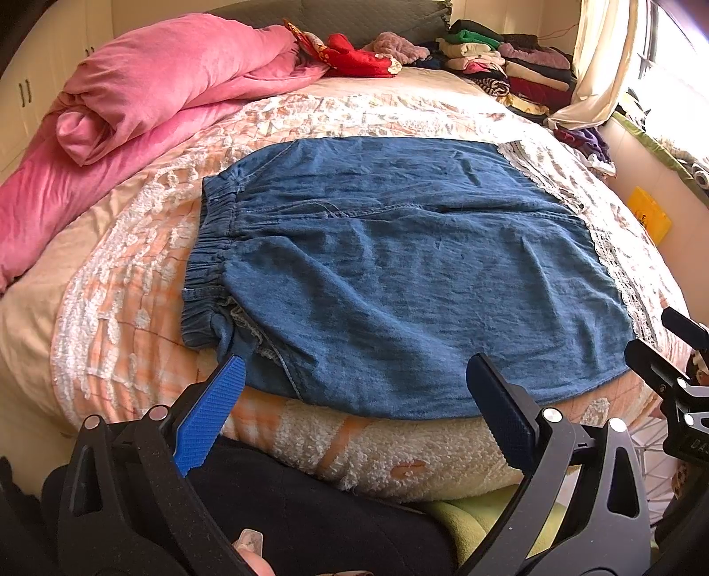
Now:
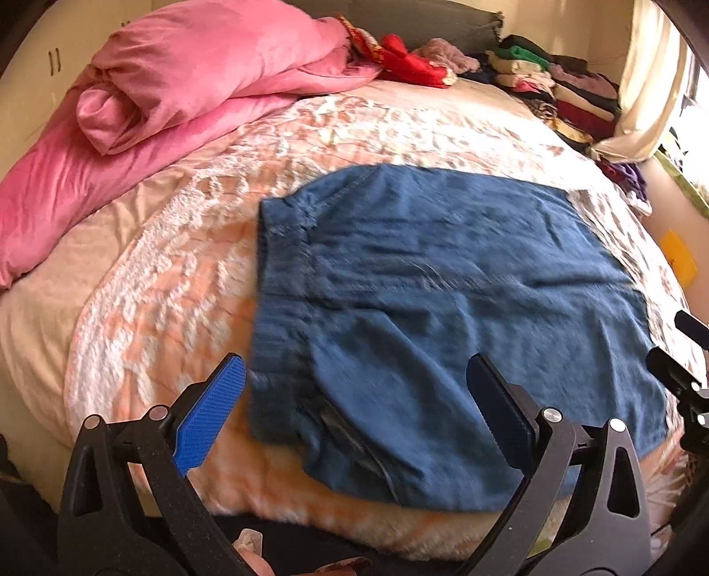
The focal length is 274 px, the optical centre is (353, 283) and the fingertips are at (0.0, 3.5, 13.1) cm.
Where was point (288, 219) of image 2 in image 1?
[223, 189]
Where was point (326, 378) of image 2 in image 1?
[234, 282]
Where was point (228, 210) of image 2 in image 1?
[182, 194]
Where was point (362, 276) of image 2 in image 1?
[272, 216]
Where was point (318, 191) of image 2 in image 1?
[247, 165]
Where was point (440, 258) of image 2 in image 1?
[343, 198]
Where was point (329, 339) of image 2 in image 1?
[240, 257]
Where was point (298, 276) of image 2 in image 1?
[224, 223]
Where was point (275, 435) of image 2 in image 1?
[198, 335]
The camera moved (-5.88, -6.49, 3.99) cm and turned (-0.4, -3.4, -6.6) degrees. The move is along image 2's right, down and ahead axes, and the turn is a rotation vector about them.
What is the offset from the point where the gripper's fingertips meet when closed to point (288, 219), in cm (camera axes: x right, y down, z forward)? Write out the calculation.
Match in image 1: (223, 189)
Lens distortion: too large to triangulate
Estimated depth ~ 23.3 cm
Right of the camera ~ -5.7 cm
Down from the camera ~ -5.6 cm
Offset = (right, down, depth) - fingertips = (-5.7, -5.6, 23.3) - (0.0, 3.5, 13.1) = (-5.7, -9.1, 10.2) cm
Would the fingertips close on that exact spot? no
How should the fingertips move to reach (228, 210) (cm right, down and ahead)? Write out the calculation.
Match in image 1: (182, 194)
Lens distortion: too large to triangulate
Estimated depth ~ 27.0 cm
Right of the camera ~ -13.7 cm
Down from the camera ~ -8.0 cm
Offset = (right, down, depth) - fingertips = (-13.7, -8.0, 27.0) - (0.0, 3.5, 13.1) = (-13.7, -11.5, 13.9) cm
Would the fingertips close on that exact spot? no
